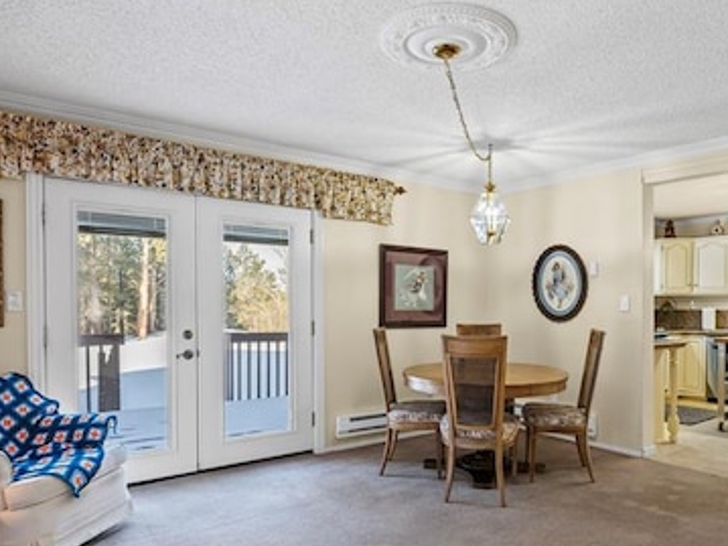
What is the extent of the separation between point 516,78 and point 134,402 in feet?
10.6

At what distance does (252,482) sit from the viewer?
13.0ft

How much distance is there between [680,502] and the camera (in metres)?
3.20

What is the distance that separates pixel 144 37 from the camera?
109 inches

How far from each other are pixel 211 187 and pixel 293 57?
1610mm

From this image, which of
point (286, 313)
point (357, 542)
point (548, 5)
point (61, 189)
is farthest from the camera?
point (286, 313)

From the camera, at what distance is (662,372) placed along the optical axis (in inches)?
182

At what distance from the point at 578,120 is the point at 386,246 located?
2063 mm

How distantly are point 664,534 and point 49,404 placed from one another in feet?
11.6

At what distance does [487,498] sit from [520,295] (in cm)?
251

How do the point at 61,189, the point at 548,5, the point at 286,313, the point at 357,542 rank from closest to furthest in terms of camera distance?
the point at 548,5 < the point at 357,542 < the point at 61,189 < the point at 286,313

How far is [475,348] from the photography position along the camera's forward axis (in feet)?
10.9

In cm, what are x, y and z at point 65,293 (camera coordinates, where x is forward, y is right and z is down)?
(380, -185, 14)

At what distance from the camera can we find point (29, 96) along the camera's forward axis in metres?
3.65

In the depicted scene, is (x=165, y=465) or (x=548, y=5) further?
(x=165, y=465)

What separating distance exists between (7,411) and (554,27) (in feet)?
11.3

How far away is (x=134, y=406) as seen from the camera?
3995 millimetres

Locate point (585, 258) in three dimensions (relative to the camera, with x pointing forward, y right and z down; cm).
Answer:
(483, 202, -12)

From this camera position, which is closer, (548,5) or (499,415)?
(548,5)

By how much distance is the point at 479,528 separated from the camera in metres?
2.97

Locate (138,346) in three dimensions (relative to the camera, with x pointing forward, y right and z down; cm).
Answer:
(400, -150, 51)

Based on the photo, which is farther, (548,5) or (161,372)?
(161,372)

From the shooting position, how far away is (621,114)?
3496mm
